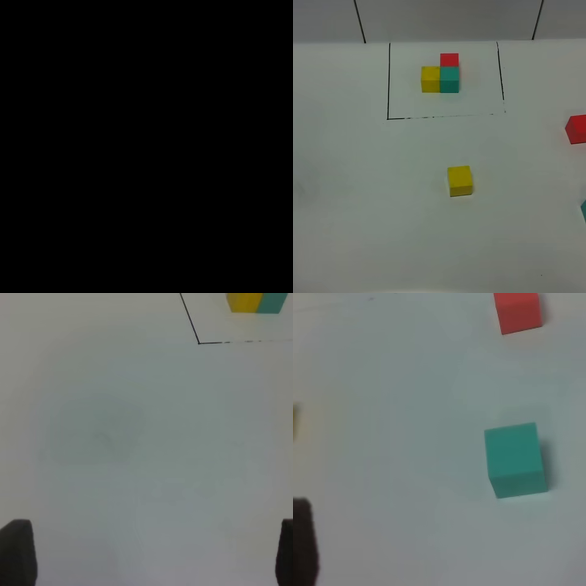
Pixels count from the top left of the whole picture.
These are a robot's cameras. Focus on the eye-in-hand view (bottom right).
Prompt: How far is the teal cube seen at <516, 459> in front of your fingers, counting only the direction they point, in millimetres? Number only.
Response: 206

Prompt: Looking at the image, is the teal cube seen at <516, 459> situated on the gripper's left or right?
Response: right

